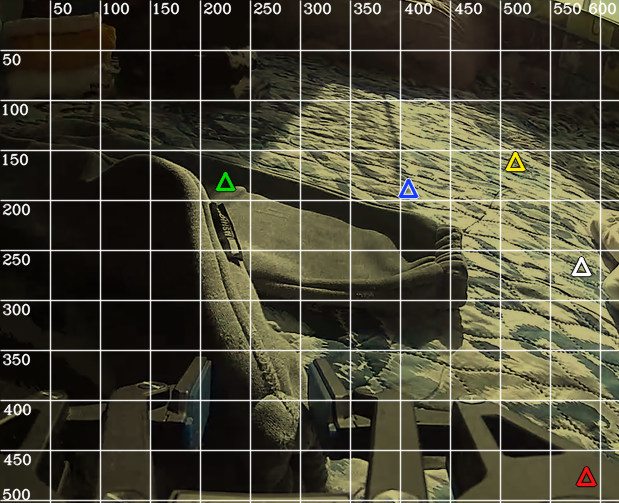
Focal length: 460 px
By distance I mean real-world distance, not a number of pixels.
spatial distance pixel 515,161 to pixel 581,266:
356 millimetres
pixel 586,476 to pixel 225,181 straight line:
410 millimetres
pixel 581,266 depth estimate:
454 millimetres
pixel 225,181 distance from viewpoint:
435 millimetres
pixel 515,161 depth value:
758 millimetres
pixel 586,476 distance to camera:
58 millimetres
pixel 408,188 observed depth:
540 millimetres
